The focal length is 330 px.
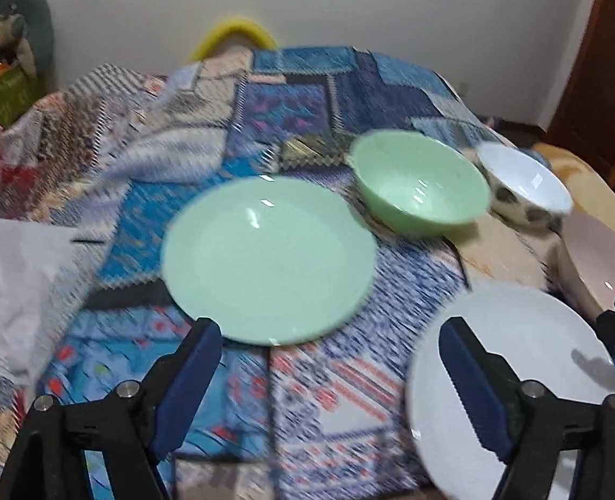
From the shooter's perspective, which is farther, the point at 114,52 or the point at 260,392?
the point at 114,52

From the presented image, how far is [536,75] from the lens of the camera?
1.486 meters

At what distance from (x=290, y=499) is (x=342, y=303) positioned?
0.141 meters

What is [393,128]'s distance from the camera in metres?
0.519

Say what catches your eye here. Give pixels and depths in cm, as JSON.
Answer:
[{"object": "patterned quilt", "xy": [331, 397], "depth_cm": 19.7}, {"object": "green plate", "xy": [270, 258], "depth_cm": 27.3}]

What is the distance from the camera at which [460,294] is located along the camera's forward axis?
0.240m

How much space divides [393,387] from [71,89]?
90.4 centimetres

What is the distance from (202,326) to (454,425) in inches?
6.28

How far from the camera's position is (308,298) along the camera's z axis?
0.245 m

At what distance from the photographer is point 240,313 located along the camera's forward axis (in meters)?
0.230

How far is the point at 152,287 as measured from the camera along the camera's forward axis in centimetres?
24.5

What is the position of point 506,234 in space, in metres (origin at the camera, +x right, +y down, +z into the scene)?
(0.204, -0.014, 0.295)

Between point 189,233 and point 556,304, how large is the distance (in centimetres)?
31.5

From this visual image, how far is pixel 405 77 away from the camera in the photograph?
25.11 inches

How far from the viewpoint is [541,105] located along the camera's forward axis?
1.671 m

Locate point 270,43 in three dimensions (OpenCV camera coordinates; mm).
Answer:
(-174, -869, 1193)

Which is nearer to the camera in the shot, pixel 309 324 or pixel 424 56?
pixel 309 324

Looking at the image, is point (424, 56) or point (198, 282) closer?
point (198, 282)
